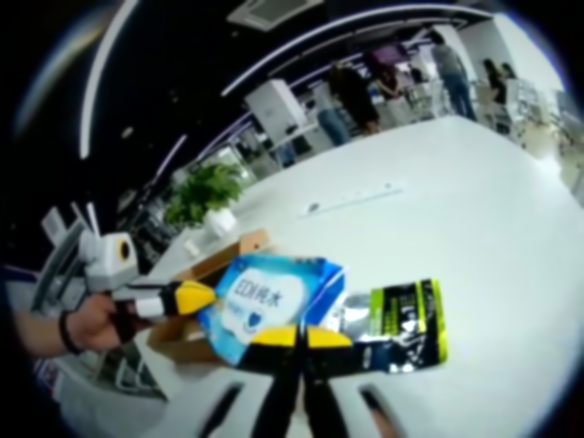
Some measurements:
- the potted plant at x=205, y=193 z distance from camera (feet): 2.2
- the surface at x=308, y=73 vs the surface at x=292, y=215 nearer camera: surface at x=292, y=215
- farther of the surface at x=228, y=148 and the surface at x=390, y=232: surface at x=228, y=148
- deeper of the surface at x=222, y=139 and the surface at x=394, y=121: surface at x=222, y=139
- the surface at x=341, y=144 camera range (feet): 8.5
